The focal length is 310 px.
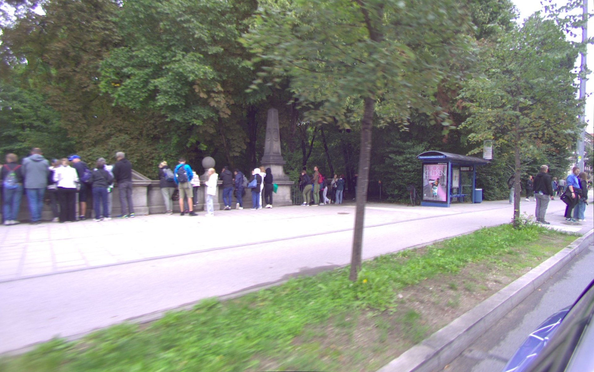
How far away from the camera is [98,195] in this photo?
8.44 m

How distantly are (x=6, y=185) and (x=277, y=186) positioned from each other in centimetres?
844

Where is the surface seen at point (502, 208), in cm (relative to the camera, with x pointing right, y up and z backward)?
(919, -111, -1348)

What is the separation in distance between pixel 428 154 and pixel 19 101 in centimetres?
4347

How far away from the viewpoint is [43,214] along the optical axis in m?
8.25

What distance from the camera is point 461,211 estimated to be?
38.1 feet

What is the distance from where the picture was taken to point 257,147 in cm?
1985

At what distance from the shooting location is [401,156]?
16523 millimetres

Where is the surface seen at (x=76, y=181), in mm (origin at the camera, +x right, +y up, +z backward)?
(-5765, 20, -8189)

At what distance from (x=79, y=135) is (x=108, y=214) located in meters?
8.92

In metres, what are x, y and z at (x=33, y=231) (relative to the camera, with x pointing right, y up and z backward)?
(-5.80, -1.05, -6.87)

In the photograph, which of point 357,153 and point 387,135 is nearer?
point 387,135

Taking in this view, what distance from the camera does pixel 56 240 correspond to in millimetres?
6113

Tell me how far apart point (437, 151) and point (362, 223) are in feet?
32.7

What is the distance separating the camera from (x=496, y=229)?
7840 millimetres

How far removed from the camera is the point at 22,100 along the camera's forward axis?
116ft

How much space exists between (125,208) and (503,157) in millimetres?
22881

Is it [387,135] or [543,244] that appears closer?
[543,244]

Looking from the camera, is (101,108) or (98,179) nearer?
(98,179)

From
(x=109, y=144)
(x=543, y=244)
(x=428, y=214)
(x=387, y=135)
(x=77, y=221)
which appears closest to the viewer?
(x=543, y=244)

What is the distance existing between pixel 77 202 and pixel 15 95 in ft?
126

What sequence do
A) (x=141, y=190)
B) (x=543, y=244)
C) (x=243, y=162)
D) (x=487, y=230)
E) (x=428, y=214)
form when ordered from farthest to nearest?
(x=243, y=162), (x=428, y=214), (x=141, y=190), (x=487, y=230), (x=543, y=244)

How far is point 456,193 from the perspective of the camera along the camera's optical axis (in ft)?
57.5
